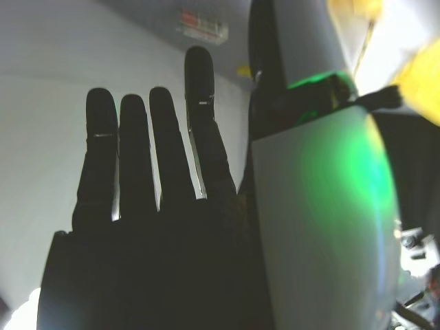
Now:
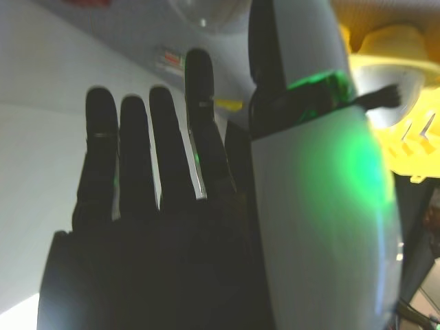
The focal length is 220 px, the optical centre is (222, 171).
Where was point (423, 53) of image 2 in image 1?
out of view
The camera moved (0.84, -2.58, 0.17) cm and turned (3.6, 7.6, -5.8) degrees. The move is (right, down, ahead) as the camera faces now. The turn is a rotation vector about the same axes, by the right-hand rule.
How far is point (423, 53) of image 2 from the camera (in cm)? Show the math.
Same point in image 1: out of view, so can't triangulate
Estimated depth ≈ 10.2 cm
